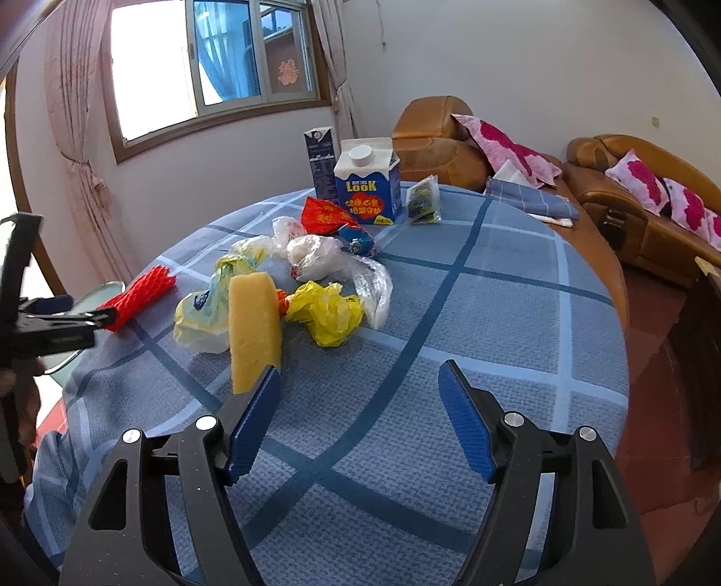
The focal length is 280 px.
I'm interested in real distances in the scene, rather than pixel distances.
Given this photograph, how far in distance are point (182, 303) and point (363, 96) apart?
264.0cm

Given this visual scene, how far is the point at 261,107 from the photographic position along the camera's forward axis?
1476 millimetres

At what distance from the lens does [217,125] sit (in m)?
1.260

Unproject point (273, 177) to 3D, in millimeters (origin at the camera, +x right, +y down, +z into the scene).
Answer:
(-587, -837, 1781)

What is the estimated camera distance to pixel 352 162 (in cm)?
31.9

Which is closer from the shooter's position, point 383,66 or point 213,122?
point 213,122

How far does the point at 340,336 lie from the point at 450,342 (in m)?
0.075

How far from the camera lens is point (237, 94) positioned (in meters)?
1.345

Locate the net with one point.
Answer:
(144,293)

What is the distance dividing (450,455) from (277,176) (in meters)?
2.033

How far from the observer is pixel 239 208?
5.257 feet

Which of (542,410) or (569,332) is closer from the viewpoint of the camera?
(542,410)

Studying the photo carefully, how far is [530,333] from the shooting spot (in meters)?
0.169

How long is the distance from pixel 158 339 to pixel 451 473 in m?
0.266

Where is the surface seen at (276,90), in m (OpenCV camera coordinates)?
(-0.604, -1.547, 1.619)

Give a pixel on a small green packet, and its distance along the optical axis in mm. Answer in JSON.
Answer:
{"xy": [421, 198], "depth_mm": 362}

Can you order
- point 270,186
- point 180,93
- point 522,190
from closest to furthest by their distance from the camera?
point 522,190 → point 180,93 → point 270,186

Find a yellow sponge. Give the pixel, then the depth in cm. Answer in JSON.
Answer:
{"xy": [254, 325], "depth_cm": 16.7}

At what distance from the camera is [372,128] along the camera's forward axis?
2.245 metres

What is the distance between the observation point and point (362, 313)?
0.199 metres
